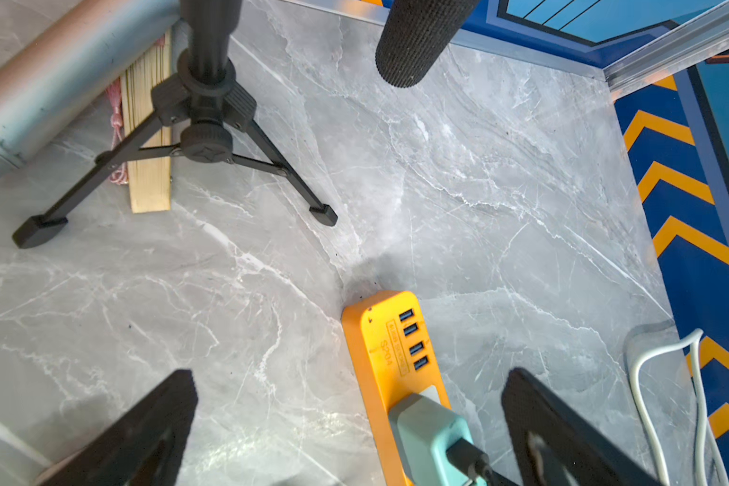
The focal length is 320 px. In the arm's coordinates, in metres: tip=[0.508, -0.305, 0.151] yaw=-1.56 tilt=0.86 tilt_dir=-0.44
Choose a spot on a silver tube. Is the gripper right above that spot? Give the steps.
Silver tube: at (28, 101)
Going straight down, the gripper lands at: (262, 341)
Error right in the picture: about -0.124 m
Error up in the picture: about 0.108 m
Picture right, in the arm's axes = (cos(yaw), sin(yaw)) = (cos(-1.56), sin(-1.56)) = (0.011, -1.000)
Picture up, in the arm's axes = (-sin(yaw), cos(yaw)) = (1.000, 0.011)
Move = error right * picture right + error up * picture up = -0.124 * (0.011, -1.000) + 0.108 * (1.000, 0.011) = (0.107, 0.125) m
Target = tip + move = (0.508, -0.305) + (0.107, 0.125) = (0.615, -0.180) m
Distance to move = sqrt(0.107^2 + 0.125^2) = 0.165 m
Lined up (within 0.02 m)? 0.165 >= 0.02, so no
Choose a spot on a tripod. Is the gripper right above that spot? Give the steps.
Tripod: at (202, 95)
Going straight down, the gripper lands at: (262, 341)
Error right in the picture: about -0.050 m
Error up in the picture: about 0.101 m
Picture right, in the arm's axes = (cos(yaw), sin(yaw)) = (cos(-1.56), sin(-1.56)) = (0.011, -1.000)
Picture up, in the arm's axes = (-sin(yaw), cos(yaw)) = (1.000, 0.011)
Move = error right * picture right + error up * picture up = -0.050 * (0.011, -1.000) + 0.101 * (1.000, 0.011) = (0.100, 0.051) m
Target = tip + move = (0.508, -0.305) + (0.100, 0.051) = (0.608, -0.254) m
Distance to move = sqrt(0.100^2 + 0.051^2) = 0.112 m
Lined up (within 0.02 m)? 0.112 >= 0.02, so no
